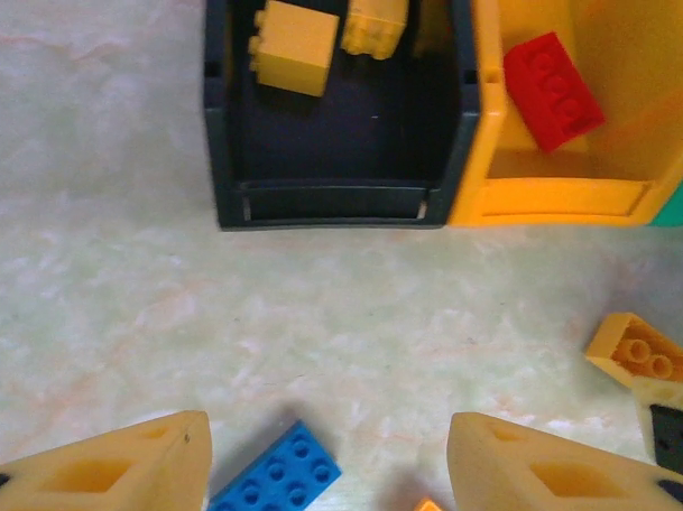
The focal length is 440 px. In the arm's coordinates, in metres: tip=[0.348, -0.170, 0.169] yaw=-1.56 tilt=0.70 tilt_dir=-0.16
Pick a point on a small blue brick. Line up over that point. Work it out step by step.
Small blue brick: at (293, 473)
Going straight down, the gripper lands at: (291, 369)
Error right in the image ~ 0.001 m
Error up in the image ~ -0.051 m
Image right, in the arm's axes = (cos(yaw), sin(yaw)) = (cos(-1.56), sin(-1.56)) = (0.011, -1.000)
Image up, in the arm's axes = (-sin(yaw), cos(yaw)) = (1.000, 0.011)
Move = error right * image right + error up * image up = 0.001 * (0.011, -1.000) + (-0.051) * (1.000, 0.011) = (-0.051, -0.002) m
New position = tip + move = (0.348, -0.170) + (-0.051, -0.002) = (0.297, -0.172) m
Distance to move = sqrt((-0.051)**2 + (-0.002)**2) = 0.051 m
Lined up to begin with (within 0.02 m)? 0.051 >= 0.02, so no
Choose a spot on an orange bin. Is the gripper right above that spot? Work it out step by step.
Orange bin: at (642, 42)
Going straight down, the gripper lands at: (291, 369)
Error right in the image ~ 0.185 m
Error up in the image ~ 0.180 m
Image right, in the arm's axes = (cos(yaw), sin(yaw)) = (cos(-1.56), sin(-1.56)) = (0.011, -1.000)
Image up, in the arm's axes = (-sin(yaw), cos(yaw)) = (1.000, 0.011)
Move = error right * image right + error up * image up = 0.185 * (0.011, -1.000) + 0.180 * (1.000, 0.011) = (0.182, -0.183) m
New position = tip + move = (0.348, -0.170) + (0.182, -0.183) = (0.530, -0.353) m
Distance to move = sqrt(0.182**2 + (-0.183)**2) = 0.258 m
Lined up (within 0.02 m)? 0.258 >= 0.02, so no
